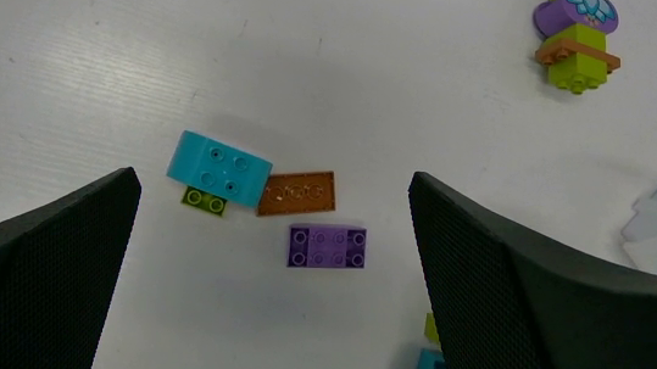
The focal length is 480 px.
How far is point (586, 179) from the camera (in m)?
0.452
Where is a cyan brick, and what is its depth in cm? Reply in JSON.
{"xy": [220, 166], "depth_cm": 29.7}
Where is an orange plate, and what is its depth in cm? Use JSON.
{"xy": [298, 194], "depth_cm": 37.9}
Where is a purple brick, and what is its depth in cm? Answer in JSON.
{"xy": [326, 245], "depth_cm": 37.0}
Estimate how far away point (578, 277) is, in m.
0.070
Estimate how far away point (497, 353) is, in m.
0.086
